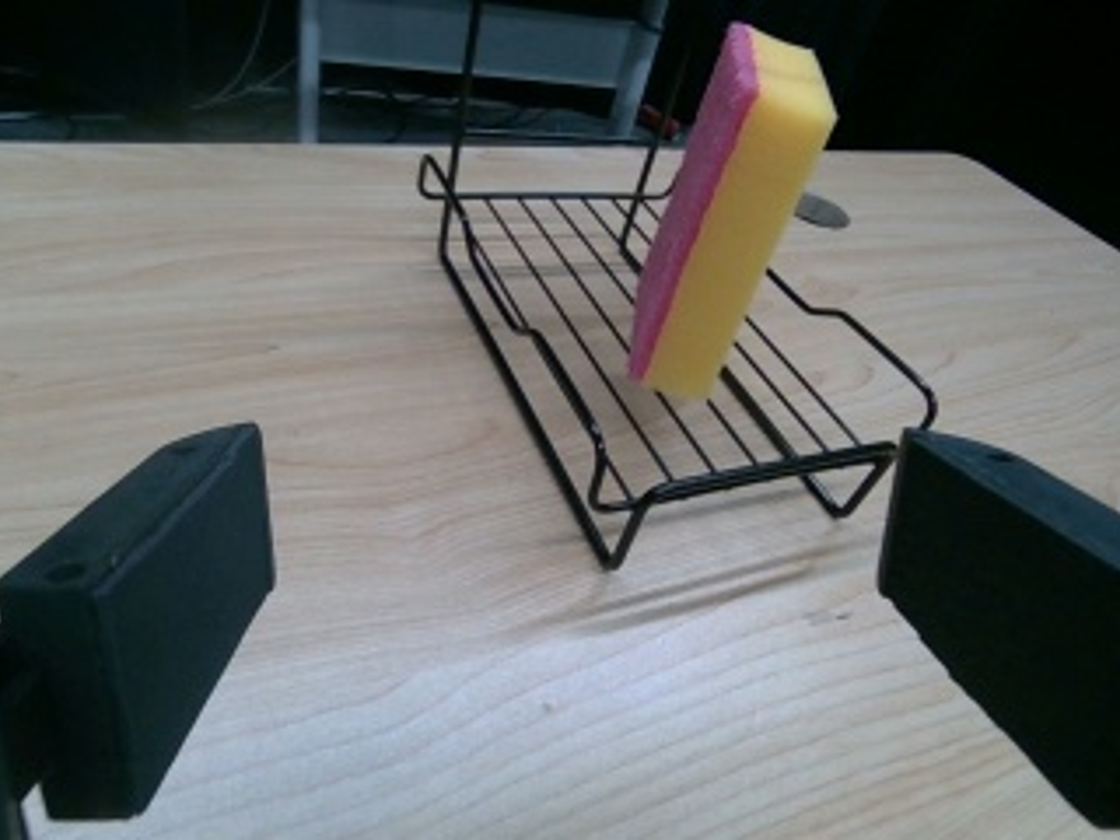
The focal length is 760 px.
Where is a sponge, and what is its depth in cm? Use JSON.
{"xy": [764, 124], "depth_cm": 21.2}
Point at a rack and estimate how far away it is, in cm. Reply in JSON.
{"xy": [544, 253], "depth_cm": 40.1}
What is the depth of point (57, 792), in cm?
6.6
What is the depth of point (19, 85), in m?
1.62
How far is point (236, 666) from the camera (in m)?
0.21
